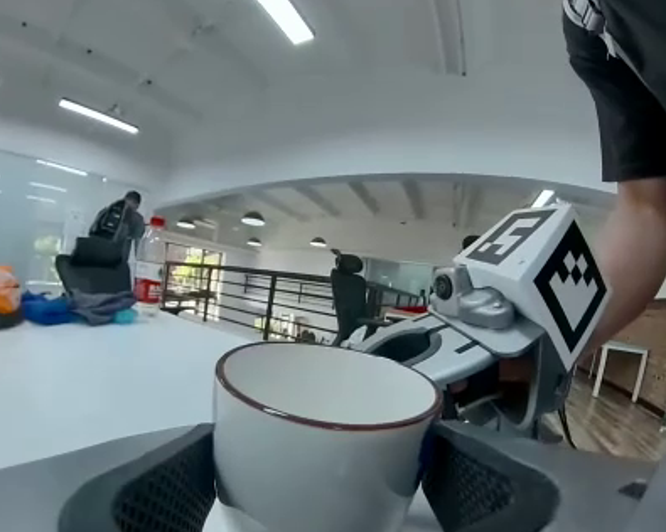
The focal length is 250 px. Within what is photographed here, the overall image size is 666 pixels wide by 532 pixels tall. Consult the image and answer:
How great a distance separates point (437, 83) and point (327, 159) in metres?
1.57

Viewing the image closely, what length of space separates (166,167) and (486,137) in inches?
226.60

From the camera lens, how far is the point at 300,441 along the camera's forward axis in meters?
0.05

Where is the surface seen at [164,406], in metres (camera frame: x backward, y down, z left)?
(-0.197, 0.134, 0.167)

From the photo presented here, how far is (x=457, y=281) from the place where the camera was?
158 millimetres

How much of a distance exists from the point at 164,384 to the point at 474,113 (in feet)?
10.71

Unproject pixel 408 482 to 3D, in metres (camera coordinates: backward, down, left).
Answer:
(-0.055, 0.060, -0.022)

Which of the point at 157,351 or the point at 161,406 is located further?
the point at 157,351

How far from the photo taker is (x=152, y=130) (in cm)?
444.1

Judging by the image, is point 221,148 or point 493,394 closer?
point 493,394

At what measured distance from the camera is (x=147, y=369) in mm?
262

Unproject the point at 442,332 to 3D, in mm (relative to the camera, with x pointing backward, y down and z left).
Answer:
(-152, 41, -70)

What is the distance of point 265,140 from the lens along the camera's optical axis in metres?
3.55

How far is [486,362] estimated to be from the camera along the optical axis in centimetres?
11.4

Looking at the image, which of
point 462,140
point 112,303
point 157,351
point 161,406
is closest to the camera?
point 161,406

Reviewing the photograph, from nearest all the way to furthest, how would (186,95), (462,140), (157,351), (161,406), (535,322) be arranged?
(535,322), (161,406), (157,351), (462,140), (186,95)

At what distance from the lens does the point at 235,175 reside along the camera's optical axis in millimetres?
3739

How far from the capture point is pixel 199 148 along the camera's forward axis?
4.30 meters

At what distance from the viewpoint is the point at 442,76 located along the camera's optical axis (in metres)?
2.56

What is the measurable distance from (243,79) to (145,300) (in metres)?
4.20

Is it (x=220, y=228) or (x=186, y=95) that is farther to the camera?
(x=220, y=228)

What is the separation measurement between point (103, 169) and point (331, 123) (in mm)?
4253

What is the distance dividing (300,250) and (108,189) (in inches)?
164.68
